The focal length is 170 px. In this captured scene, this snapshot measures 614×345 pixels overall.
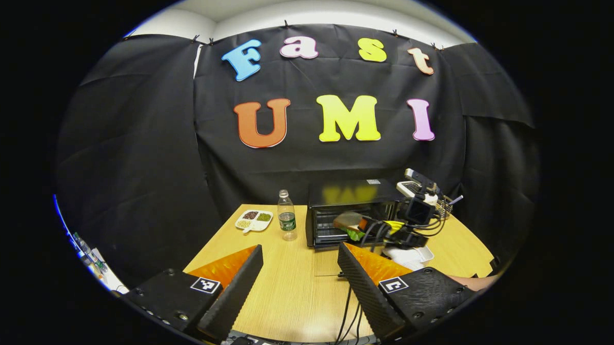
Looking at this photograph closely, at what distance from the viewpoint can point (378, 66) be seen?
2.383 feet

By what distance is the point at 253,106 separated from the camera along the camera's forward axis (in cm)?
79.8

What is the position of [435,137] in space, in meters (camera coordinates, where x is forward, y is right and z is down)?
(0.797, 0.829, -0.264)

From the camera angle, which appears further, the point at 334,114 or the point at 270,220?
the point at 334,114

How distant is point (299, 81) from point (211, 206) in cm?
98.2

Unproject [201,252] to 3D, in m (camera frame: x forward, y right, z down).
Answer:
(0.440, -0.385, 0.330)

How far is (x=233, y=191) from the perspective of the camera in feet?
3.015

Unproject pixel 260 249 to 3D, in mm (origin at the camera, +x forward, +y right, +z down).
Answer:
(130, -42, 80)

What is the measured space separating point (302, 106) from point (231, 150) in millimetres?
473

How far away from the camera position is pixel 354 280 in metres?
0.091

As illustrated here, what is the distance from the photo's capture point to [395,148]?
0.835 meters

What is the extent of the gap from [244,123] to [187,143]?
348 mm

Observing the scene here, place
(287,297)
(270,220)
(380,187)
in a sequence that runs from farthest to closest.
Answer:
(270,220) > (380,187) > (287,297)

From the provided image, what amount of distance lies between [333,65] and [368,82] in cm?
23.2

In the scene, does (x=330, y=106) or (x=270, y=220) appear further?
(x=330, y=106)

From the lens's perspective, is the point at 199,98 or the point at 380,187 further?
the point at 199,98

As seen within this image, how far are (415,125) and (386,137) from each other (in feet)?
0.738

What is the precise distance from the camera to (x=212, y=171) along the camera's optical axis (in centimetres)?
85.3

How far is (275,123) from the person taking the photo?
830mm

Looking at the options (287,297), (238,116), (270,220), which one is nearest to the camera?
(287,297)

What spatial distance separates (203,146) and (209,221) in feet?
1.699

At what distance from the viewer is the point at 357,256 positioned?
113mm

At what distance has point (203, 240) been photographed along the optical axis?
77.2cm
